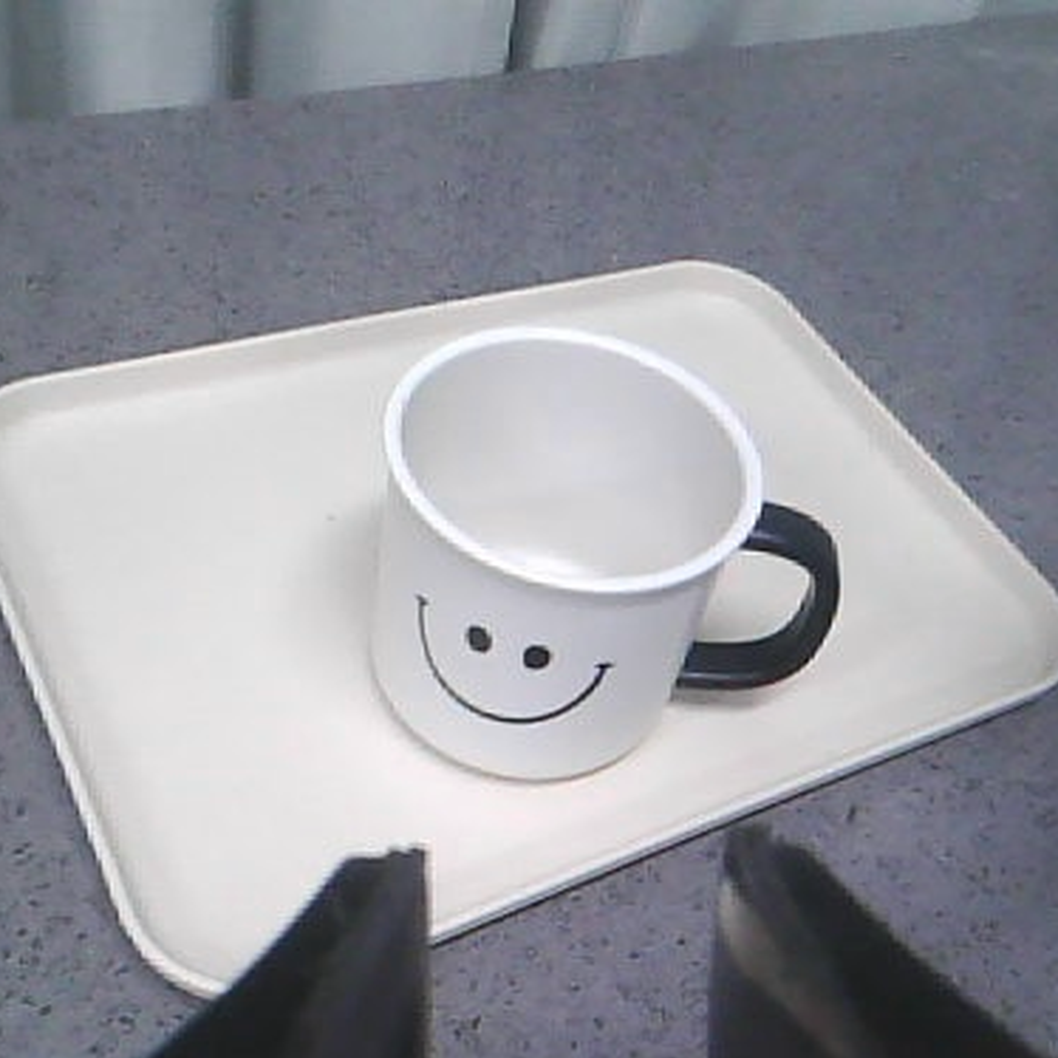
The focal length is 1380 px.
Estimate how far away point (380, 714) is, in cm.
38.0
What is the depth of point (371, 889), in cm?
10.7
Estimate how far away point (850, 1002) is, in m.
0.087
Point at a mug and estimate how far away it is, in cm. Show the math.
Position in the image: (575, 482)
Edge pixels: (380, 542), (834, 572)
Apparent size = sqrt((834 - 380)^2 + (572 - 542)^2) = 455 px
True size: about 11.8 cm
Depth = focal length * true size / apparent size = 1380 * 11.8 / 455 = 35.8 cm
